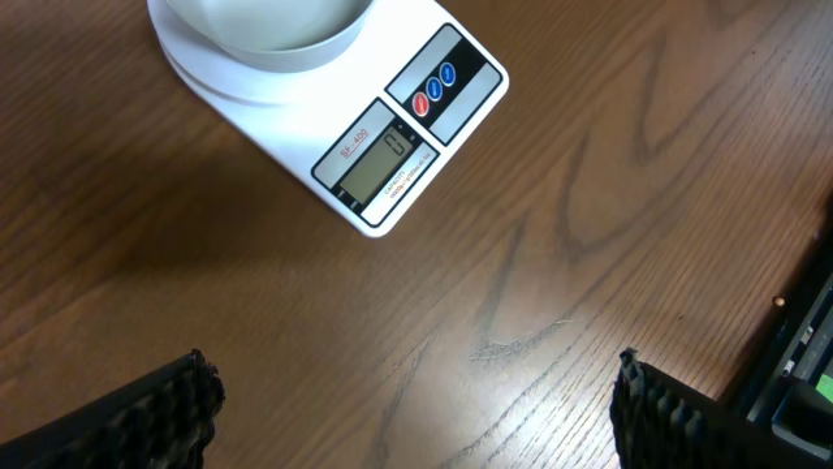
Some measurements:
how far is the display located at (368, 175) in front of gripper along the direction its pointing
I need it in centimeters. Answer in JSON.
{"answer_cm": 18.9}
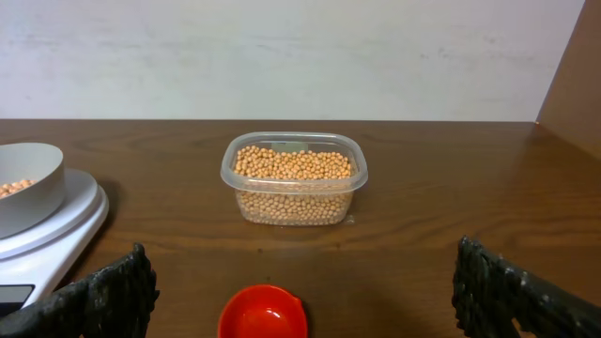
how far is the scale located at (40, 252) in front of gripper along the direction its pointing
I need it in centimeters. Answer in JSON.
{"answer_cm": 14.9}
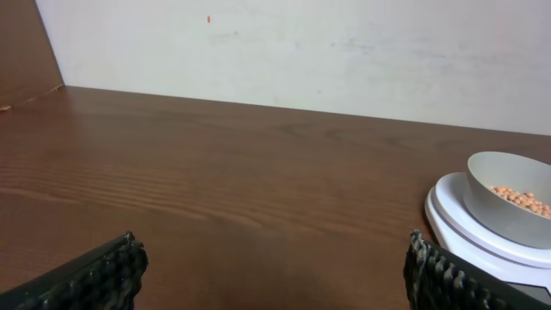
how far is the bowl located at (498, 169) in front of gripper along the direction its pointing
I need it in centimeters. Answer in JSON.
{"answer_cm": 21.9}
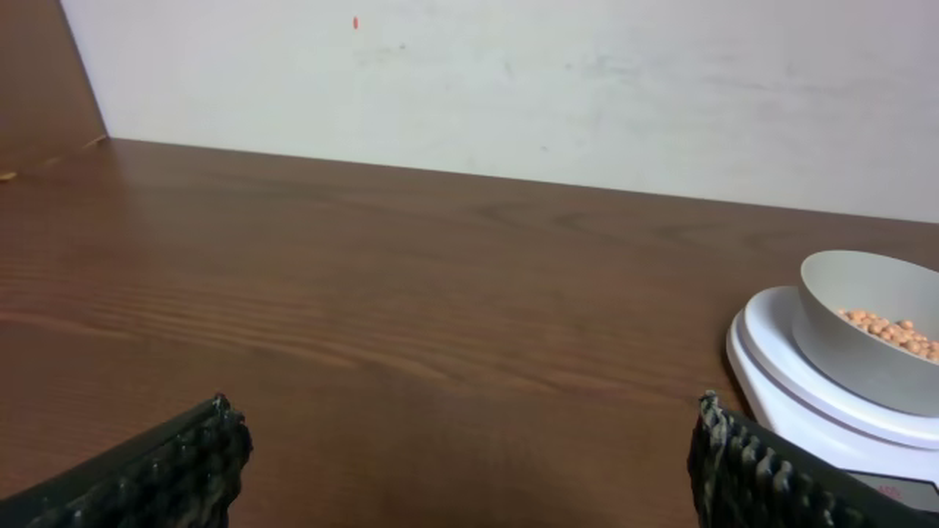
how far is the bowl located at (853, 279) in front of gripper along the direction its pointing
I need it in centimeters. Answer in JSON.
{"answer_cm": 21.9}
